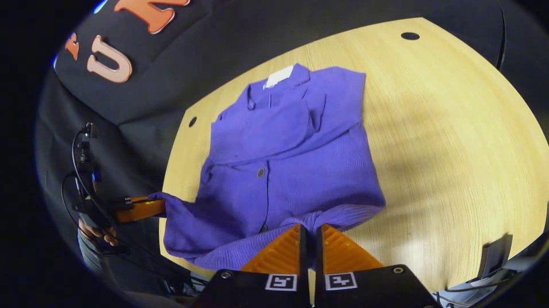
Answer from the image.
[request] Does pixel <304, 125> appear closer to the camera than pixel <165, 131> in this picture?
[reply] Yes
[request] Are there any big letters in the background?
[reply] Yes, there are large orange letters on the dark backdrop at the upper left.
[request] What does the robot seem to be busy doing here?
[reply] It seems to be folding or arranging a piece of clothing on a table.
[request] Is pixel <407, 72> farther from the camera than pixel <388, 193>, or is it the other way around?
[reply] pixel <407, 72>
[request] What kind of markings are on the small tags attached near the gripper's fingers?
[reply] They have black-and-white square patterns, like coded markers.
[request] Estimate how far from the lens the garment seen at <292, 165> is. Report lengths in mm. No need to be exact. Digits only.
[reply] 316
